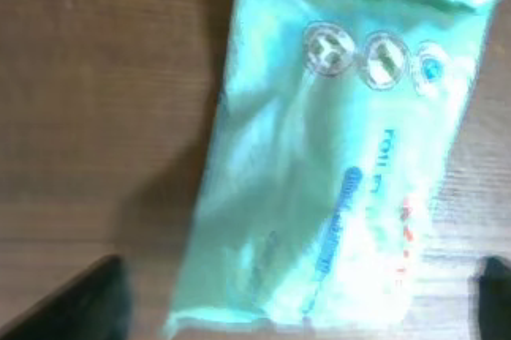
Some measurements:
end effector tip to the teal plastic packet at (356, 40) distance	0.06 m
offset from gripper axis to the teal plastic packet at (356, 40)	0.01 m right, 0.03 m up
